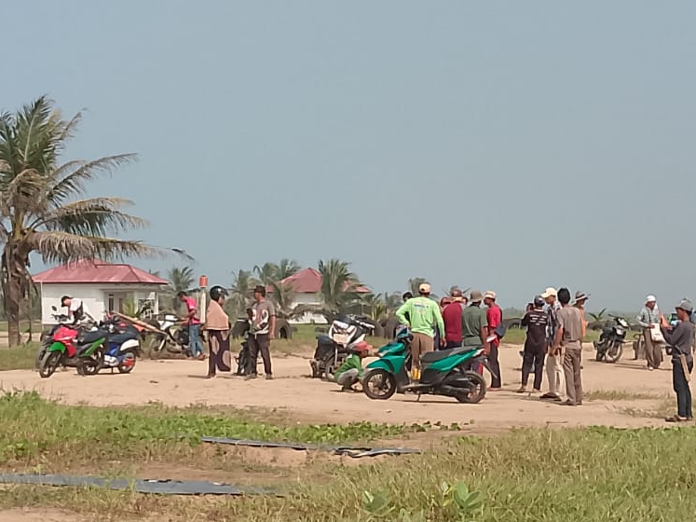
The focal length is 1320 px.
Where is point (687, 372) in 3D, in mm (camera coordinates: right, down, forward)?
(4147, 1363, 16010)

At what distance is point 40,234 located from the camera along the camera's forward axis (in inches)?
1469

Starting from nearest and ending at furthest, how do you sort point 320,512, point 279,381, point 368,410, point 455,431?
point 320,512
point 455,431
point 368,410
point 279,381

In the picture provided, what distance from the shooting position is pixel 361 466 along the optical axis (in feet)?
35.1

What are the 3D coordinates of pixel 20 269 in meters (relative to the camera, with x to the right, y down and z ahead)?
(-9.29, 0.25, 38.03)

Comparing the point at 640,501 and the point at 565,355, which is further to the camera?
the point at 565,355

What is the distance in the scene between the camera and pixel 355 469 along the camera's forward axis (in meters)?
10.2

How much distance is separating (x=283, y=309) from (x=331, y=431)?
1384 inches

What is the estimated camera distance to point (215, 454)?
12.2 m

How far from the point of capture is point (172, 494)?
9669mm

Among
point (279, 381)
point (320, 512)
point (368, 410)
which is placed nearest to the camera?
point (320, 512)

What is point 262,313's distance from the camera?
22610 millimetres

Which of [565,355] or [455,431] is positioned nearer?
[455,431]

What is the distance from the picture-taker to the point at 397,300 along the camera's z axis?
195 feet

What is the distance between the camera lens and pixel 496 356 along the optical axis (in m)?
22.2

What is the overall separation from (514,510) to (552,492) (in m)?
0.52

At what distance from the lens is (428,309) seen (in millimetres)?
19071

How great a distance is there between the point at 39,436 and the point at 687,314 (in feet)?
26.0

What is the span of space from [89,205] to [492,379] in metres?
18.9

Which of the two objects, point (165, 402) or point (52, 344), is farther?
point (52, 344)

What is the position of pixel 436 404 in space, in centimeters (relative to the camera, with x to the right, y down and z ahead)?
(126, 204, 1878)

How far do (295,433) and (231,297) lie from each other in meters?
46.2

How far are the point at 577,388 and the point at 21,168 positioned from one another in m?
22.9
